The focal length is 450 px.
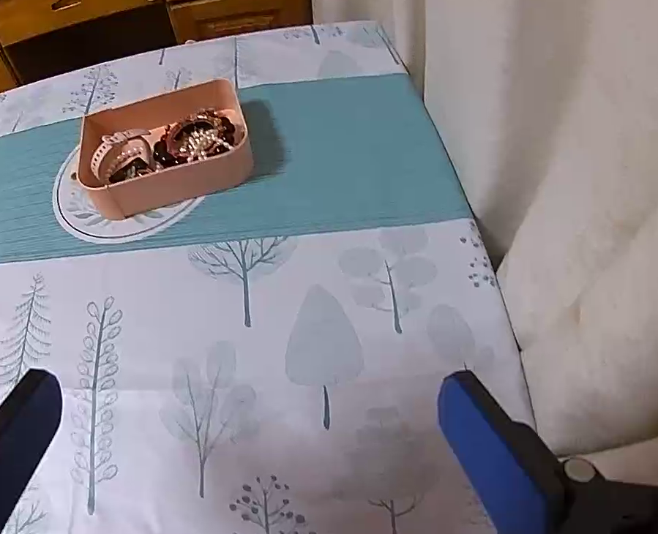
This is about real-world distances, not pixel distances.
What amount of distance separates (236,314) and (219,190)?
0.445 feet

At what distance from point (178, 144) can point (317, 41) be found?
0.871 feet

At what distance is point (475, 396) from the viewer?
0.105 m

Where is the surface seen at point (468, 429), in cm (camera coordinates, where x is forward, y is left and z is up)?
(10.4, -3.6, -4.1)

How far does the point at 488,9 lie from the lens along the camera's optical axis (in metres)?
0.267

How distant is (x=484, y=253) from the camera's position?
385 mm

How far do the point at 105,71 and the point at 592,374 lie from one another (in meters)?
0.682

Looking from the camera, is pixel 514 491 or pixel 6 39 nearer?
pixel 514 491

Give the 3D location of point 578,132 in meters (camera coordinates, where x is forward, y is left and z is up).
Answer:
(0.227, -0.151, 0.075)

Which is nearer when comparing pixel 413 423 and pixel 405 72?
pixel 413 423

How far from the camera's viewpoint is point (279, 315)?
358mm

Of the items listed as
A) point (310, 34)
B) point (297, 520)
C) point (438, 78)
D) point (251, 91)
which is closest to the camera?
point (297, 520)

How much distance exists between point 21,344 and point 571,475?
0.423 metres

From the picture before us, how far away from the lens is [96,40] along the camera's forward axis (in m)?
0.987

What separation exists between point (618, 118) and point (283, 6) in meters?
0.973

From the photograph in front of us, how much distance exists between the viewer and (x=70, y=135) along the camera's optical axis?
48.3cm

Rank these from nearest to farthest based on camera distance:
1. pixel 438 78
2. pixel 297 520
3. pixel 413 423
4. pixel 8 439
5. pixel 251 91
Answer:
pixel 8 439 → pixel 297 520 → pixel 413 423 → pixel 438 78 → pixel 251 91

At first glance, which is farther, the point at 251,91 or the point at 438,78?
the point at 251,91

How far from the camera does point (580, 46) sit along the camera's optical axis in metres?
0.198

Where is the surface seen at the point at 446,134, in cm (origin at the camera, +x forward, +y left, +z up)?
(44.4, -12.6, 13.4)

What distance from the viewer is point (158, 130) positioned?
47.3 centimetres

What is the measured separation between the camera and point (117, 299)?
365 millimetres

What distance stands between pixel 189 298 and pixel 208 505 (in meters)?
0.173
